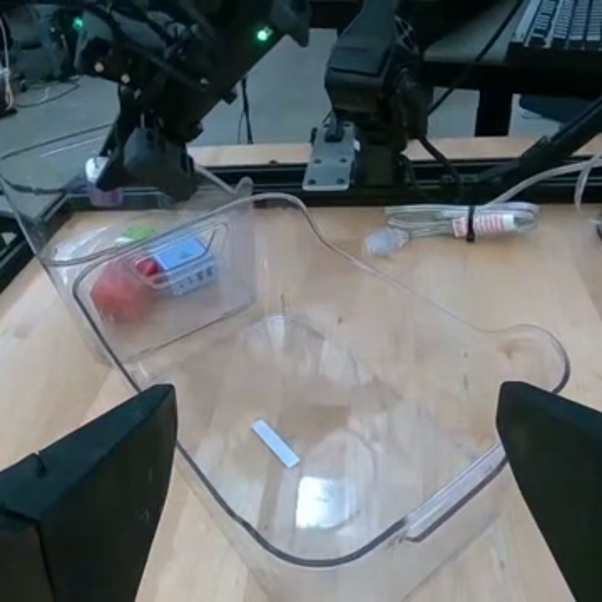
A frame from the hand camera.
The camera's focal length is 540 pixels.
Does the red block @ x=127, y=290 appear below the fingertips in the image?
no

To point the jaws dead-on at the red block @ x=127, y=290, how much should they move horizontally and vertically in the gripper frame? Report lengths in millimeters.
left by 137 millimeters and down by 80 millimeters

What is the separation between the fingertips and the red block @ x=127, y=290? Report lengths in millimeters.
about 351 millimeters

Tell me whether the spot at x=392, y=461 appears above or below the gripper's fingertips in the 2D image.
below

